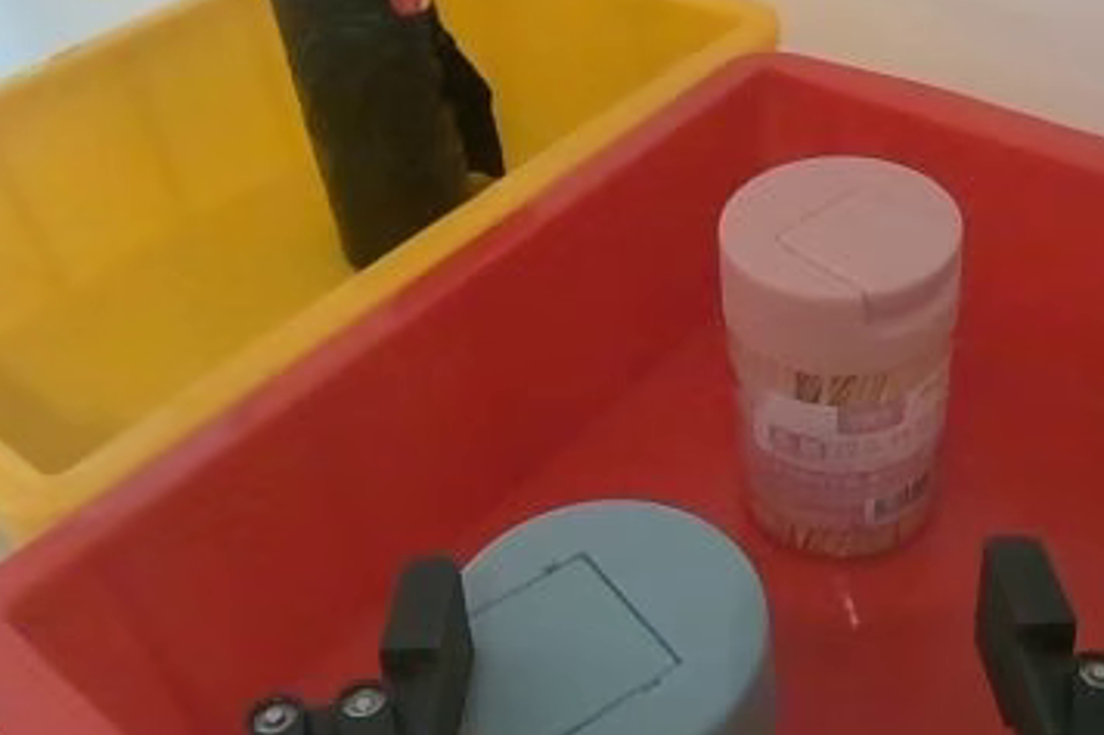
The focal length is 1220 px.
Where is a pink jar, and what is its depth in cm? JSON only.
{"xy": [832, 367], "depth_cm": 24.0}
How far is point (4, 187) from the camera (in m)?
0.356
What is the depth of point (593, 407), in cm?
31.6
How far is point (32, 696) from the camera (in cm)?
19.0
